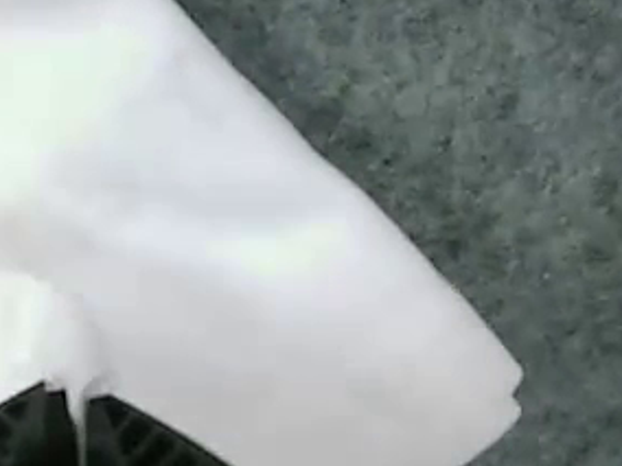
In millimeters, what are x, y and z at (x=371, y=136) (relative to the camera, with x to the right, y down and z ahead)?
(10, -16, 172)

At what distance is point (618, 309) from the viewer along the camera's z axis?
0.631 ft

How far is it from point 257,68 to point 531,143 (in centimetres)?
4.9

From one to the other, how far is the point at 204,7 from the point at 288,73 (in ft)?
0.057

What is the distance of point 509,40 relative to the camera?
17.2 cm

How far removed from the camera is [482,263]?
18.4cm

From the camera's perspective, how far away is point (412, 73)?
0.559ft

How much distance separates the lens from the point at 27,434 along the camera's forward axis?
0.114m

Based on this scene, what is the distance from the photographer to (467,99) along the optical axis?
0.174 m

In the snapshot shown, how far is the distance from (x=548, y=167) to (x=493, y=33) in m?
0.026

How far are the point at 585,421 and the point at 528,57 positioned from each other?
0.072m

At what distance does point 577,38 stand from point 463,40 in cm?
1.9

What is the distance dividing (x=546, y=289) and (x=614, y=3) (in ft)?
0.164

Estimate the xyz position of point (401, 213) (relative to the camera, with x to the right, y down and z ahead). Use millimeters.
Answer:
(16, -3, 178)

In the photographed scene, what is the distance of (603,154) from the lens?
182mm

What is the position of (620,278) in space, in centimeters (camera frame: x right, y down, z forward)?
(5.5, 0.9, 19.0)

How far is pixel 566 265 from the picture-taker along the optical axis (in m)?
0.187

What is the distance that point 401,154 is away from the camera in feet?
0.572
